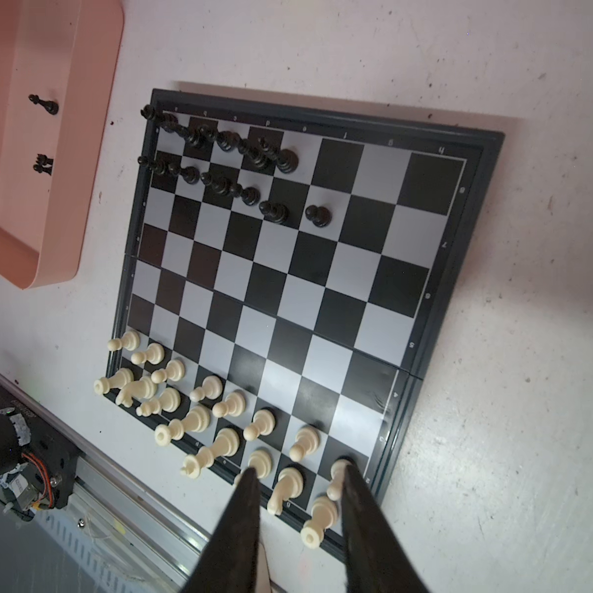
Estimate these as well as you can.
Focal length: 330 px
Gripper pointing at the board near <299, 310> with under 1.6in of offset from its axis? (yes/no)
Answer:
yes
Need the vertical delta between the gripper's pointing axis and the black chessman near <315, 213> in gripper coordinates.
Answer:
up by 1.5in
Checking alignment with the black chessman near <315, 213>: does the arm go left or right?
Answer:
right
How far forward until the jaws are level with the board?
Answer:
approx. 5.0in
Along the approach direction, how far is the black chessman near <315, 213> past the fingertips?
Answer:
approx. 5.4in
